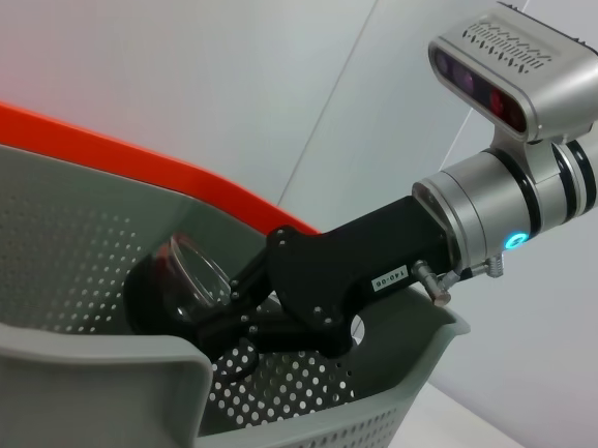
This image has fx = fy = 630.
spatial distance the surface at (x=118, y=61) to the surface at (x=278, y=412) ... 279 millimetres
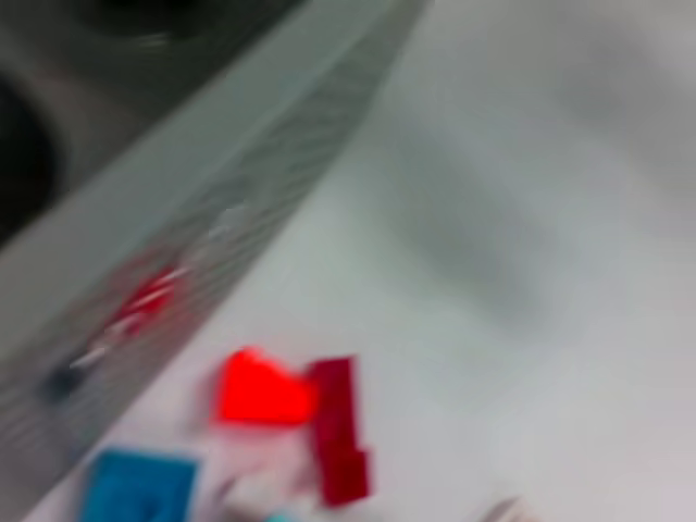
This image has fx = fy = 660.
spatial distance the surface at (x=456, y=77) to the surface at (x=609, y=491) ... 195 millimetres
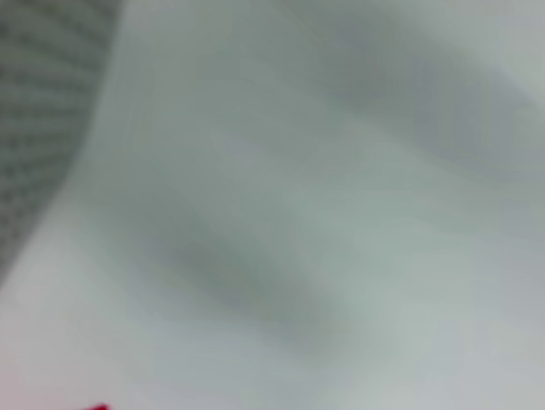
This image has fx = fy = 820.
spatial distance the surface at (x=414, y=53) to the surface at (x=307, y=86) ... 65 millimetres
